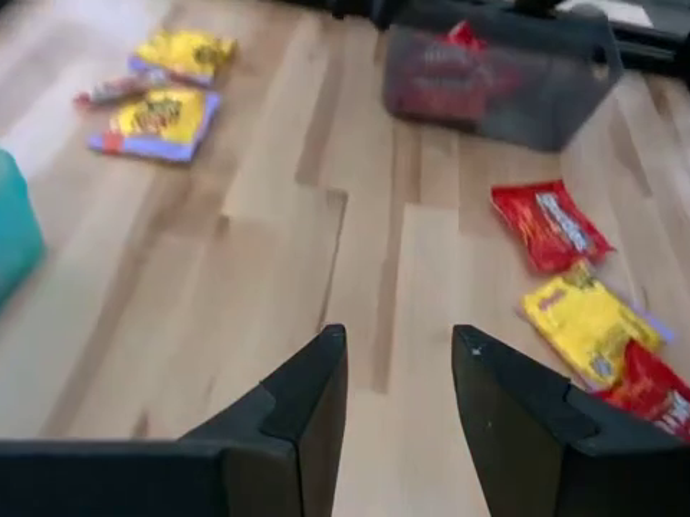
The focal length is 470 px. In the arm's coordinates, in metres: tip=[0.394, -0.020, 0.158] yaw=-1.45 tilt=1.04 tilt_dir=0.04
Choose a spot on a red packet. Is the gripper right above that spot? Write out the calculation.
Red packet: pixel (650, 394)
Where the gripper would land: (334, 501)
Gap right in the image ≈ 0.178 m
Gap up in the image ≈ 0.055 m
Image right, in the arm's axes = (cos(yaw), sin(yaw)) = (cos(-1.45), sin(-1.45)) = (0.121, -0.993)
Image up, in the arm's axes = (-sin(yaw), cos(yaw)) = (0.993, 0.121)
Move = gap right · image right + gap up · image up = 0.178 · (0.121, -0.993) + 0.055 · (0.993, 0.121) = (0.076, -0.170) m
Goal = tip + move = (0.394, -0.020) + (0.076, -0.170) = (0.470, -0.190) m
Distance to move = √(0.076² + (-0.170)²) = 0.186 m
Lined up (within 0.02 m)? 0.186 ≥ 0.02, so no
